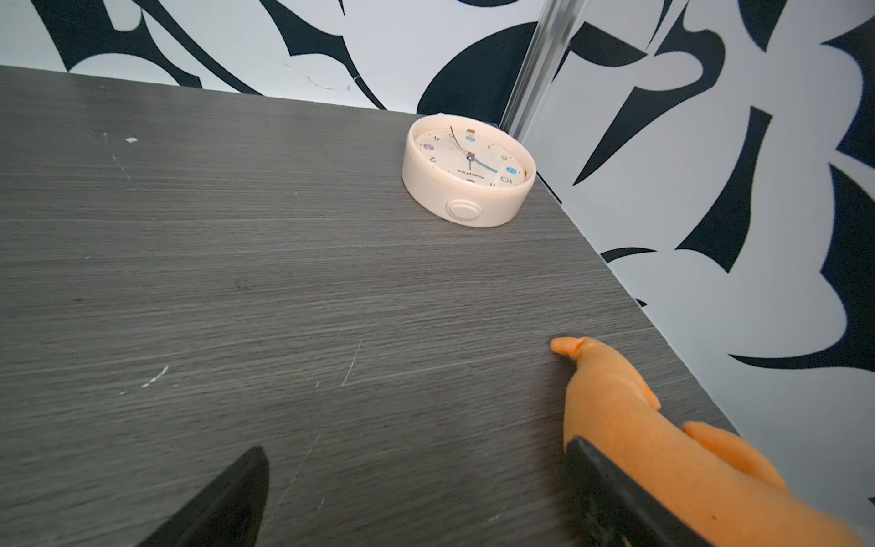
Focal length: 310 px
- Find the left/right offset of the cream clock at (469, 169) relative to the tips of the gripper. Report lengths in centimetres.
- Approximately 3.4 cm right.
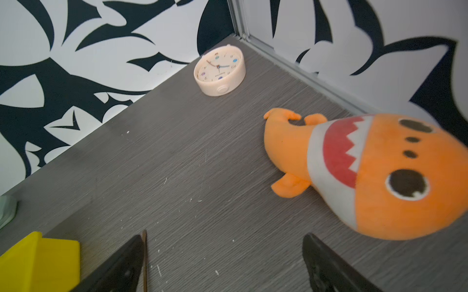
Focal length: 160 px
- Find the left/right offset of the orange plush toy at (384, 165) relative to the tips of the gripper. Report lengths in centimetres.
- Approximately 12.1 cm right.
